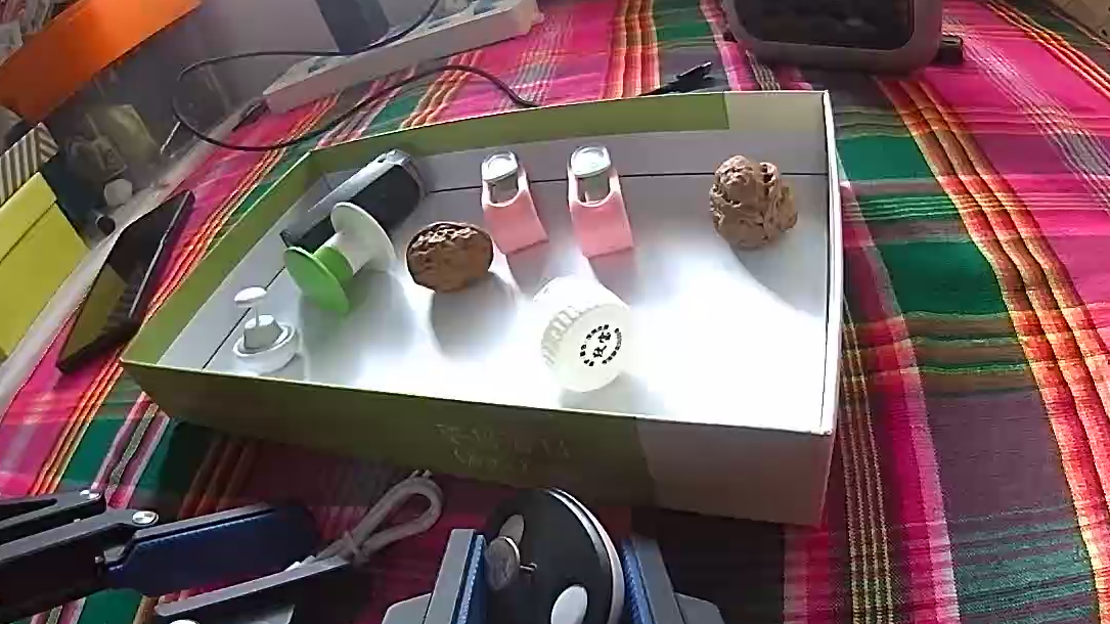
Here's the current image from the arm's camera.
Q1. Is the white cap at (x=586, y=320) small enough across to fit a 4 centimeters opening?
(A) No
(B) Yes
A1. B

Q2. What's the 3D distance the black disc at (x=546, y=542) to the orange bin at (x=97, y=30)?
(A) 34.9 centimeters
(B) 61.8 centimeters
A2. B

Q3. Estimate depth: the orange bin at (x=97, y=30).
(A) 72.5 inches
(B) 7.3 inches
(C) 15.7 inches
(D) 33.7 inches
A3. C

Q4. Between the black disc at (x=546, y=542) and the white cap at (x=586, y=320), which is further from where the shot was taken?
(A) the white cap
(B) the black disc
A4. A

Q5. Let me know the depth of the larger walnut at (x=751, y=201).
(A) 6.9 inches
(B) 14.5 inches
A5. A

